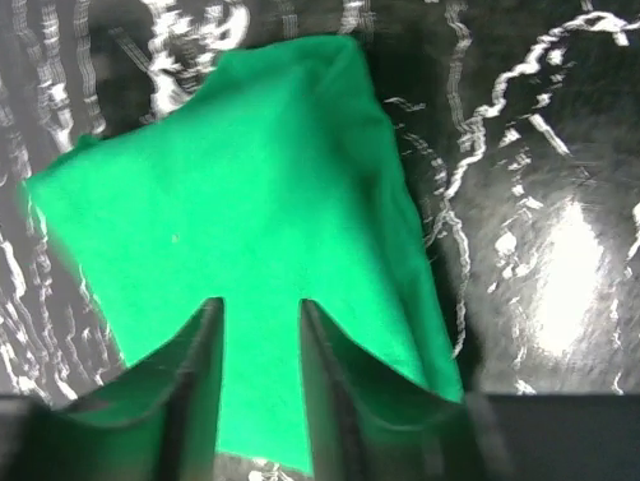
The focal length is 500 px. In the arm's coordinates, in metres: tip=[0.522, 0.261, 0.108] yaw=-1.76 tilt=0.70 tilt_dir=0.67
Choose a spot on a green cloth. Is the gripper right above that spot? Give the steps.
Green cloth: at (263, 199)
Where the gripper would land: (351, 231)
Gap right in the image ≈ -0.038 m
Gap up in the image ≈ 0.008 m
Image right, in the arm's axes = (cos(yaw), sin(yaw)) = (cos(-1.76), sin(-1.76)) = (-0.188, -0.982)
Image up, in the arm's axes = (-sin(yaw), cos(yaw)) = (0.982, -0.188)
Move = gap right · image right + gap up · image up = -0.038 · (-0.188, -0.982) + 0.008 · (0.982, -0.188) = (0.015, 0.036) m
Target = tip + move = (0.522, 0.261) + (0.015, 0.036) = (0.537, 0.297) m
Length of the move = √(0.015² + 0.036²) = 0.039 m
Lined up (within 0.02 m)? 0.039 ≥ 0.02, so no
